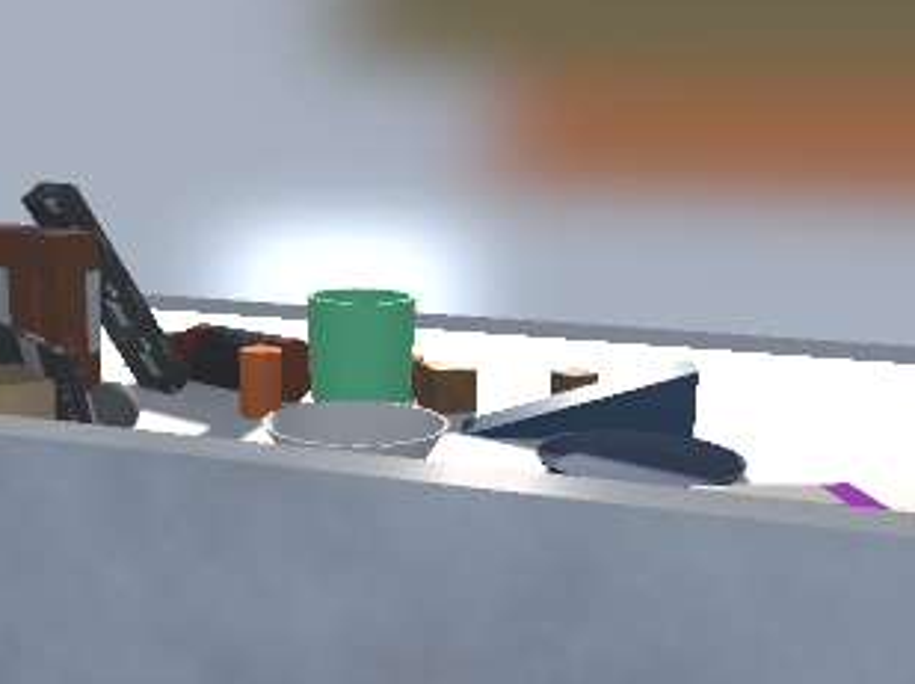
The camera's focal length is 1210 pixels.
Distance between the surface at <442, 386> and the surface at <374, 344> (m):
0.101 m
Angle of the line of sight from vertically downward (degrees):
80 degrees
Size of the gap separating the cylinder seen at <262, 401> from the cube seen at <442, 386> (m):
0.112 m
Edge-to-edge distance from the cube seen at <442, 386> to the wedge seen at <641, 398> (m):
0.019 m
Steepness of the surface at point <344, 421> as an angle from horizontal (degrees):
58 degrees
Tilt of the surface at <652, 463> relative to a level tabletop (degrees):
1 degree
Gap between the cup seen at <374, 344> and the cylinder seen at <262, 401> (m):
0.027 m
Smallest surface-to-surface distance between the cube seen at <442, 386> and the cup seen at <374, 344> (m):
0.029 m
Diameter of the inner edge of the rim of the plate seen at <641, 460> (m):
0.131 m
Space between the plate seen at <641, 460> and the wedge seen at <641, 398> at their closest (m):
0.010 m
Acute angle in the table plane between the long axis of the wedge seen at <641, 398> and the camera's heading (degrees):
87 degrees
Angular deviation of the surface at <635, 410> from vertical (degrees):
0 degrees
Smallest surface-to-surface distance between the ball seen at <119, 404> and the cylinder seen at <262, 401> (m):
0.086 m
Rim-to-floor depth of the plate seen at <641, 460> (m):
0.010 m
